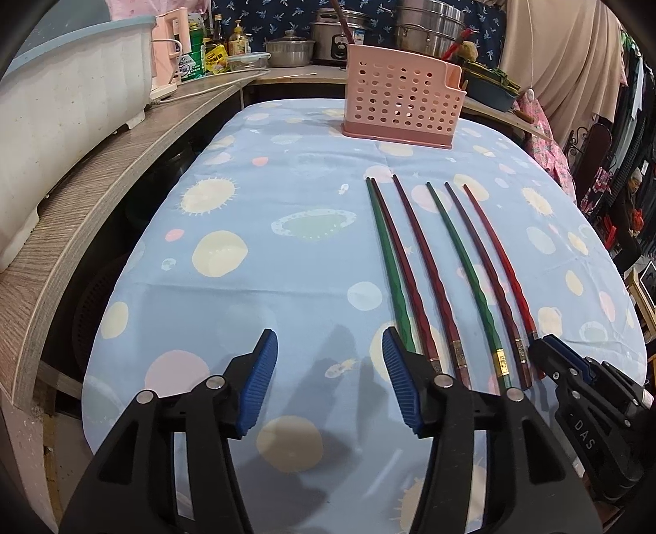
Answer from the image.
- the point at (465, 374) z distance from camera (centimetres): 14
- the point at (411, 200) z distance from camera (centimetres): 25
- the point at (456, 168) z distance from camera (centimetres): 30
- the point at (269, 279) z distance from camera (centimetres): 18
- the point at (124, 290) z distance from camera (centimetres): 16
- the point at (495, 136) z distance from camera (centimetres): 46
